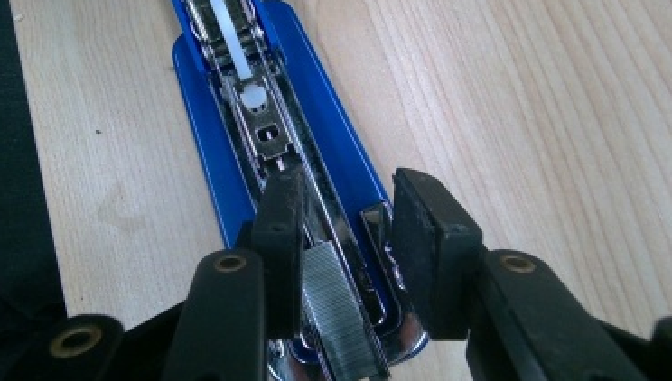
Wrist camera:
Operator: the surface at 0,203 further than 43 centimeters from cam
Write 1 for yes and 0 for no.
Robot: 0
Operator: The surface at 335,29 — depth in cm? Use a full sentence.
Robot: Along the camera's viewing axis, the surface at 335,29 is 15 centimeters out.
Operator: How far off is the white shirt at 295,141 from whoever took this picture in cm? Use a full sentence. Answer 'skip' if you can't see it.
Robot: skip
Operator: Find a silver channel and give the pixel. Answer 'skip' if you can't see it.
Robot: 298,159
